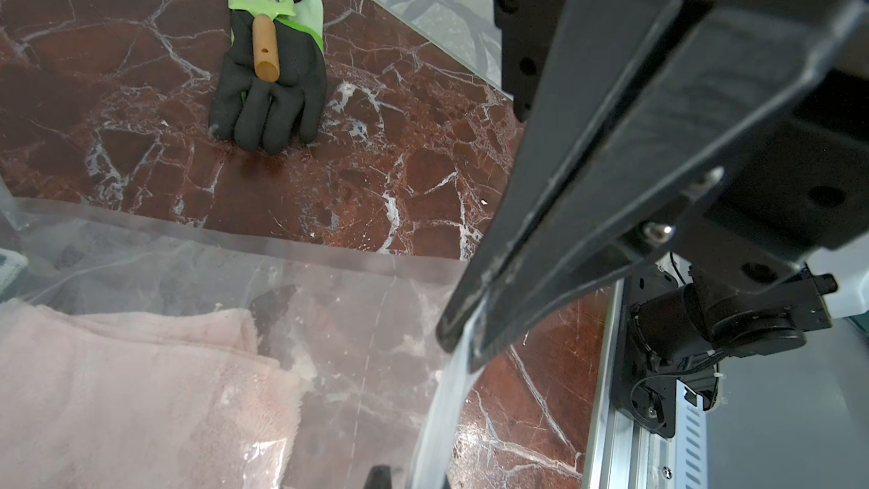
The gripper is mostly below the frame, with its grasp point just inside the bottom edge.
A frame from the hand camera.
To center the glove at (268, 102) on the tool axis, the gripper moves fourteen centimetres to the left and nine centimetres up.
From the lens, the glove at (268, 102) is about thirty-four centimetres away.
